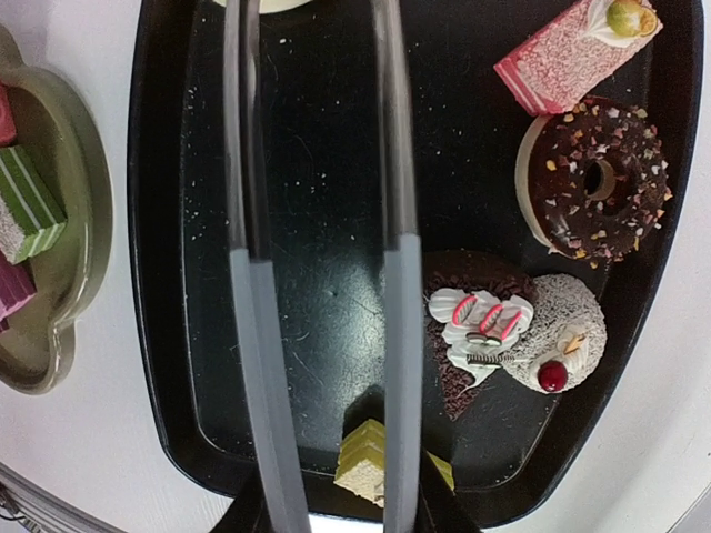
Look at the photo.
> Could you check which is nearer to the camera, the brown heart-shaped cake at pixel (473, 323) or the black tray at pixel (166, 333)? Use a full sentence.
Depth-wise, of the brown heart-shaped cake at pixel (473, 323) and the black tray at pixel (166, 333), the nearer is the brown heart-shaped cake.
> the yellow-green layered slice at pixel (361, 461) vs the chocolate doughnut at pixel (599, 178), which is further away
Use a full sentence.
Measured from the camera, the farther of the yellow-green layered slice at pixel (361, 461) and the chocolate doughnut at pixel (599, 178) is the yellow-green layered slice.
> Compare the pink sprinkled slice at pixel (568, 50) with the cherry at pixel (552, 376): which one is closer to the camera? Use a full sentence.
Between the pink sprinkled slice at pixel (568, 50) and the cherry at pixel (552, 376), the one more in the foreground is the pink sprinkled slice.
